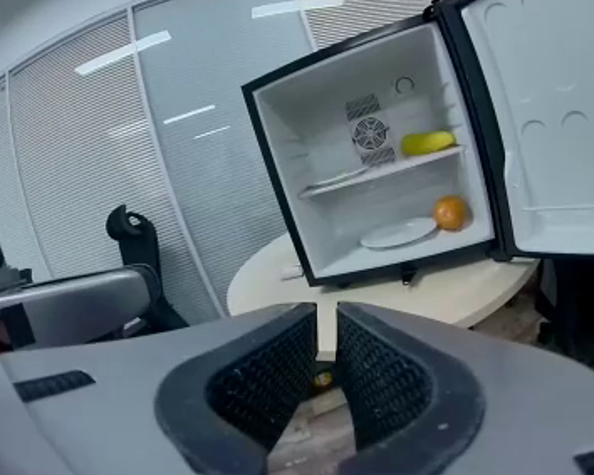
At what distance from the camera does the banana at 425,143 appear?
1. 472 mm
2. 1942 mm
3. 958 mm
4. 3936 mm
1
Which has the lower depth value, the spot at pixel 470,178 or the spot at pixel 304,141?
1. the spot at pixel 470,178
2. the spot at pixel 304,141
1
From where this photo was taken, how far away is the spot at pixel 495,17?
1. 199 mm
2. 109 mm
1
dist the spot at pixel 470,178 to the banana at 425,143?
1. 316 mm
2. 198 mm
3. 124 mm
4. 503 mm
3
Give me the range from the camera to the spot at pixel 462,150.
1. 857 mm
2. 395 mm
2
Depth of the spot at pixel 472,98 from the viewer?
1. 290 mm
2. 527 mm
1
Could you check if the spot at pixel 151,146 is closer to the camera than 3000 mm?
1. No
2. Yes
2
